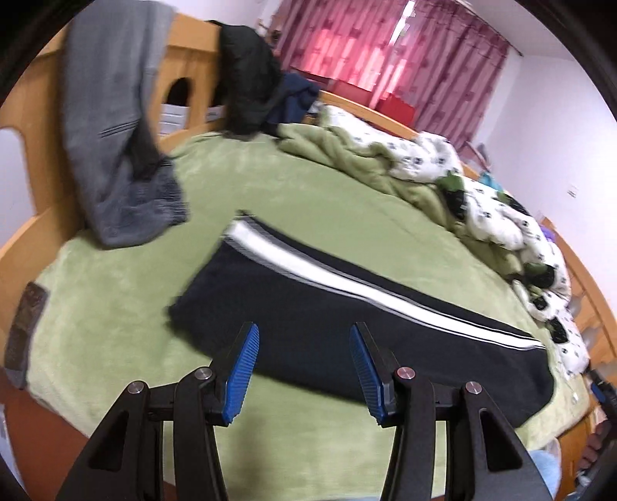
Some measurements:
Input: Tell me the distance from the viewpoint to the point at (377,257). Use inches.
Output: 19.2 in
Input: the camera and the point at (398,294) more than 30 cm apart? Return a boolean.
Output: True
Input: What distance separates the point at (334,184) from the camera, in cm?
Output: 69.7 cm
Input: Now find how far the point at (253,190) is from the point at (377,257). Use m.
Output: 0.310 m
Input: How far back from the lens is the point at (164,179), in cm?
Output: 37.6 cm
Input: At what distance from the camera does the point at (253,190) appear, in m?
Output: 0.511 m
